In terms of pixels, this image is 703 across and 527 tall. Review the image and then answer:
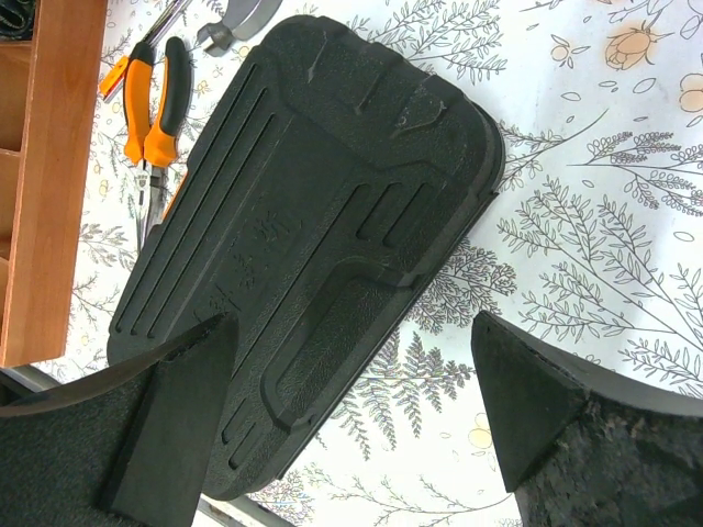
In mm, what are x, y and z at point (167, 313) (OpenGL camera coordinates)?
(-104, -25, -237)

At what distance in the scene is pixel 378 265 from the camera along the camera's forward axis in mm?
187

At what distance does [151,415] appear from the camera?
8.8cm

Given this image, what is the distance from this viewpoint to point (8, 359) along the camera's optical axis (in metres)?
0.34

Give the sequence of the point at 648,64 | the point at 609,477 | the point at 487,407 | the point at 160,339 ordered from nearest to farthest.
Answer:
the point at 609,477
the point at 487,407
the point at 648,64
the point at 160,339

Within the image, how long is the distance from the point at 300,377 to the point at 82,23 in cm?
34.5

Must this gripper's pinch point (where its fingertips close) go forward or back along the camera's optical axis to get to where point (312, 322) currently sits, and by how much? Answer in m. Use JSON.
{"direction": "forward", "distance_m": 0.051}

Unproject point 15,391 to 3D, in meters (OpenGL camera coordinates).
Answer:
(-0.323, -0.117, -0.404)

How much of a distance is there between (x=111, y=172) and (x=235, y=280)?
21.7 centimetres

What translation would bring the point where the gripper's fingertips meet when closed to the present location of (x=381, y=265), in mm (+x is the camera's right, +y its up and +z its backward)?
(12, 20, -37)

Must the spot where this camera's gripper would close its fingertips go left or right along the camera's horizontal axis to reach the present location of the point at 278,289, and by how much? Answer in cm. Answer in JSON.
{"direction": "left", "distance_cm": 3.6}

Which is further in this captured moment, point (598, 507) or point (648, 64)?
point (648, 64)

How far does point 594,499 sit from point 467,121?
0.14 metres

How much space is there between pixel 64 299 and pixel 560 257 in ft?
1.30

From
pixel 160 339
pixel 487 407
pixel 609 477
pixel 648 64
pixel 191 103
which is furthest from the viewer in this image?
pixel 191 103

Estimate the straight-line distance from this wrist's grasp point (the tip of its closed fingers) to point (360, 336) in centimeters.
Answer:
4.7

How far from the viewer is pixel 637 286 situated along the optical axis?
20.2 centimetres

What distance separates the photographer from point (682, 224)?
7.64 inches

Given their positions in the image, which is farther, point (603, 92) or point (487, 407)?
point (603, 92)

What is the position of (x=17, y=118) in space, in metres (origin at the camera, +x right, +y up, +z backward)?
(-0.308, 0.137, -0.387)

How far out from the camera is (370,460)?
26.1 cm

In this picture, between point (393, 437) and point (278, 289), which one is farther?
point (393, 437)

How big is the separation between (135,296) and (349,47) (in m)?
0.18

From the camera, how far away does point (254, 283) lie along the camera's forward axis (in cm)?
21.4

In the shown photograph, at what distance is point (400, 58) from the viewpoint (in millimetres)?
187

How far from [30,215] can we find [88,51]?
0.14 meters

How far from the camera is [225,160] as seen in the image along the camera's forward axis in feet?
0.72
